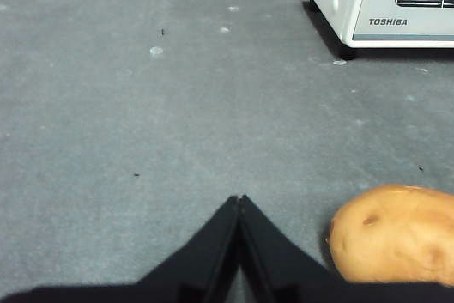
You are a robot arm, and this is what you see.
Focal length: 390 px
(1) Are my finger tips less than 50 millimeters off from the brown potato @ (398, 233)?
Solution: no
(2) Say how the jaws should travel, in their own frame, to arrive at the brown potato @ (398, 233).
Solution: 78 millimeters to the right; 43 millimeters down; 57 millimeters forward
